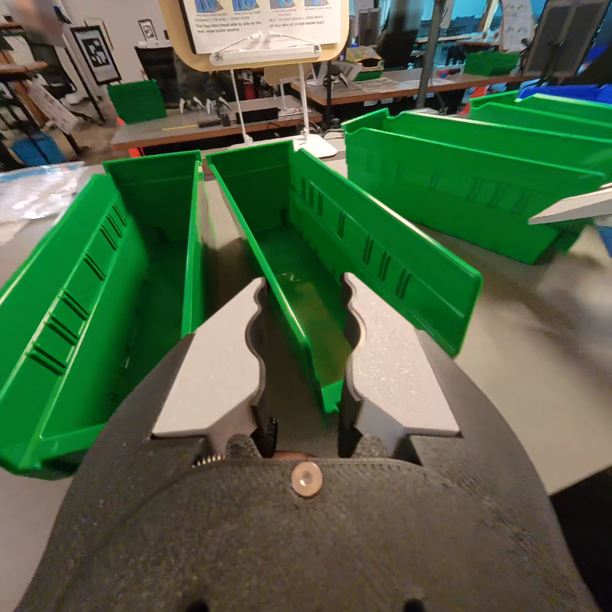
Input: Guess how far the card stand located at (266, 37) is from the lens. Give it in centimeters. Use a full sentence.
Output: The card stand located at (266, 37) appears at a camera distance of 48.6 centimeters.
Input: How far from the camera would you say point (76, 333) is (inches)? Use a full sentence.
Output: Along the camera's viewing axis, point (76, 333) is 7.0 inches out.
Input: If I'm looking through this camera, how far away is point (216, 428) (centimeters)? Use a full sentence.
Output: The z-distance from the camera to point (216, 428) is 6.4 centimeters.
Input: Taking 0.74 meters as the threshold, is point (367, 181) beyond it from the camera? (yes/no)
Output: No
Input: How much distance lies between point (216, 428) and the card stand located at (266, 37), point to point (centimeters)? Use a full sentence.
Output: The straight-line distance between point (216, 428) and the card stand located at (266, 37) is 68.6 centimeters.
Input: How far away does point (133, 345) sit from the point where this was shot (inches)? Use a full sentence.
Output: From the viewpoint of this photo, point (133, 345) is 9.4 inches away.
